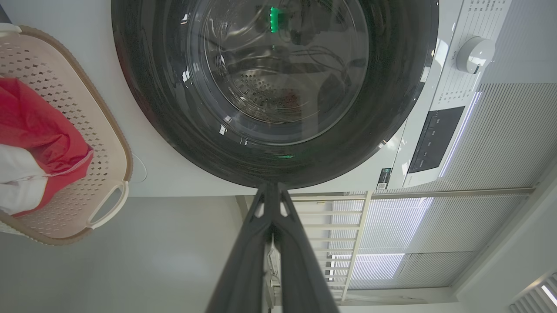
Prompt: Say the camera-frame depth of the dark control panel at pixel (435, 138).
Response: About 44.2 centimeters.

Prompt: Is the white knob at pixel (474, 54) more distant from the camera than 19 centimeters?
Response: Yep.

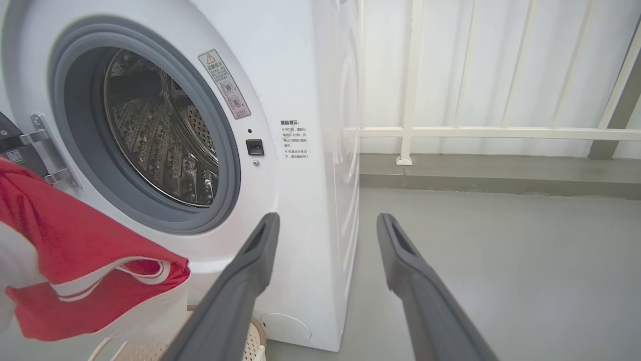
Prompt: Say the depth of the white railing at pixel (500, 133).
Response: About 105.0 centimeters.

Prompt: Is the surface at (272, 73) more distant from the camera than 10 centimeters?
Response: Yep.

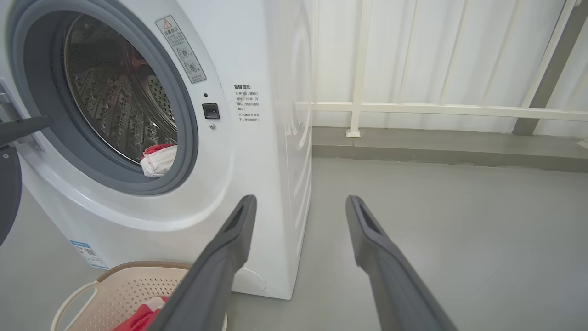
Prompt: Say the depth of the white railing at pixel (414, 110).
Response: About 110.6 centimeters.

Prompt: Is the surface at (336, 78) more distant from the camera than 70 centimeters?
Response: Yep.

